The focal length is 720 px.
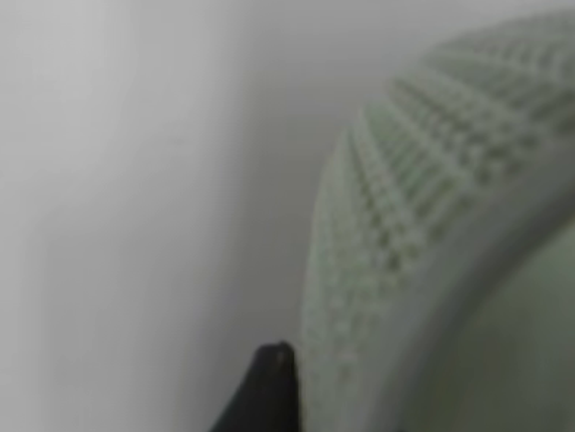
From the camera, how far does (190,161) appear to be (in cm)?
18.3

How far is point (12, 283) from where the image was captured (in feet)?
0.619

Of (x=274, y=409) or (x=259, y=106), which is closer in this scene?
(x=274, y=409)

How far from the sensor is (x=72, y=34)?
0.169 meters

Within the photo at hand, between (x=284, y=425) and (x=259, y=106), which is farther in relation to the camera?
(x=259, y=106)

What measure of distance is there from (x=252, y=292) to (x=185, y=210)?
0.030 meters

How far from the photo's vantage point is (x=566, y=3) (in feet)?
0.585

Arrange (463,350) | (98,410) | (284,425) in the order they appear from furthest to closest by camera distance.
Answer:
(98,410), (463,350), (284,425)

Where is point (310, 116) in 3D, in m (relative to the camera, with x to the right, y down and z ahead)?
(0.006, -0.025, 0.182)

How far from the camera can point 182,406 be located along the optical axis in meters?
0.207

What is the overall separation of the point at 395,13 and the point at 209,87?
4.9 centimetres

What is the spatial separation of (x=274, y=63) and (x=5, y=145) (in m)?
0.069

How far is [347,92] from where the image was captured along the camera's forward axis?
0.181 meters

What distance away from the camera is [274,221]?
191 mm

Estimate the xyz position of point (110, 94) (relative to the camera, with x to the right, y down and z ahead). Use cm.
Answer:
(-4.3, -3.0, 17.5)

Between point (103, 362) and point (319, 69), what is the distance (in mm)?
99

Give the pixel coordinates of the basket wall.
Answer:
[435,205]

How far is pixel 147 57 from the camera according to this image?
173 millimetres
